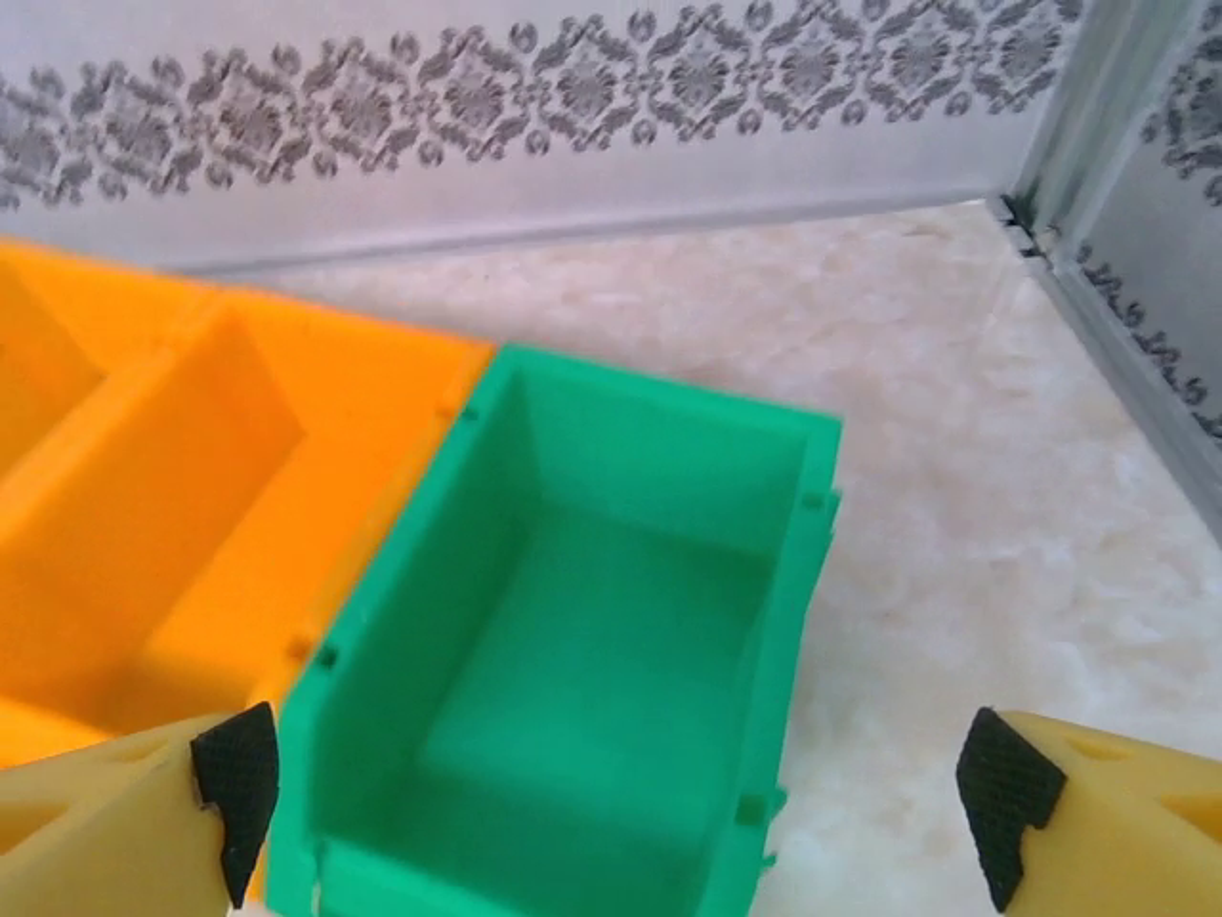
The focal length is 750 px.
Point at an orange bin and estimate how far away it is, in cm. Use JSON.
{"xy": [214, 447], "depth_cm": 29.4}
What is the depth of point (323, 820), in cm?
20.4
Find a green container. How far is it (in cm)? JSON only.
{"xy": [531, 725], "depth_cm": 26.2}
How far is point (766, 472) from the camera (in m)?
0.257
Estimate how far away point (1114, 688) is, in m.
0.260
